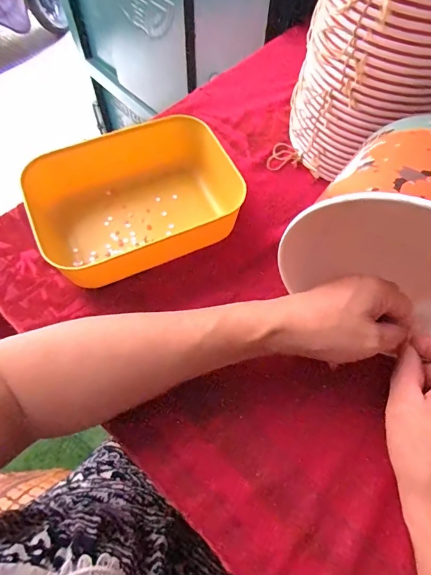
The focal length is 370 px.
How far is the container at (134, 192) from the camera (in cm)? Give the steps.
Edges: (33, 236), (237, 168)
True size ≈ 21.6 cm
Apparent size = √((237 - 33)² + (236 - 168)²) = 215 px
Depth = focal length × true size / apparent size = 370 × 21.6 / 215 = 37.2 cm
